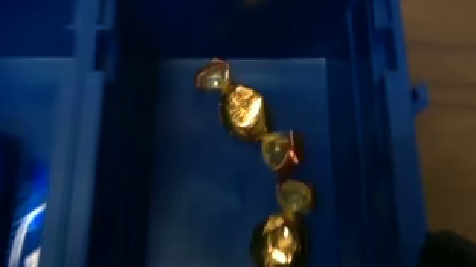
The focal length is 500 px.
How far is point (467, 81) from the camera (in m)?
0.230
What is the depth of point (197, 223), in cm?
21.4
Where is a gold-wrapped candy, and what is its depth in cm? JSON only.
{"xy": [243, 102], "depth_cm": 22.2}
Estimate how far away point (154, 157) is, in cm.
22.4
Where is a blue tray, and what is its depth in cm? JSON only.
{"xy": [46, 46], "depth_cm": 23.6}
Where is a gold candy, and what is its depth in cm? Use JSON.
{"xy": [276, 237], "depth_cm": 20.1}
